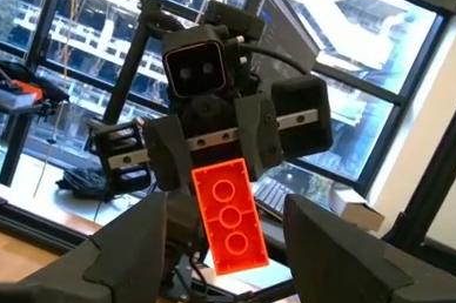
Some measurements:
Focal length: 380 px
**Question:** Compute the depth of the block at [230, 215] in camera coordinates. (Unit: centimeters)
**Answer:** 24.6 cm

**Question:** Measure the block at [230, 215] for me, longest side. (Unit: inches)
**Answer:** 2.8 in

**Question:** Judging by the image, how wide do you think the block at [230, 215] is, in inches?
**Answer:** 1.4 in

